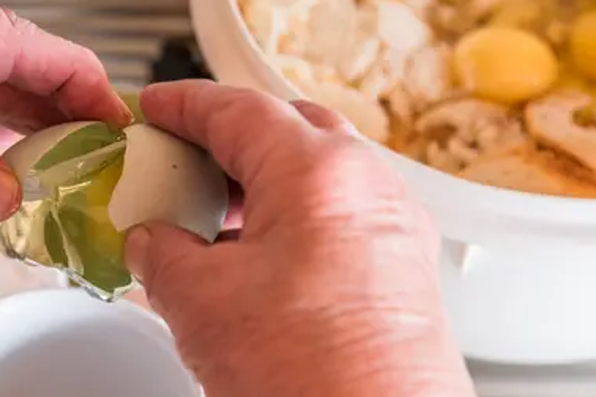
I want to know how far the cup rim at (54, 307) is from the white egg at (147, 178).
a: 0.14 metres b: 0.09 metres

b

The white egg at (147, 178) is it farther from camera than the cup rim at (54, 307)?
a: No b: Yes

a

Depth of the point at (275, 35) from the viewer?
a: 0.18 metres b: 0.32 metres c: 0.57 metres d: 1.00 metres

c

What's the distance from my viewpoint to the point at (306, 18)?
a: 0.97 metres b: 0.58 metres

b

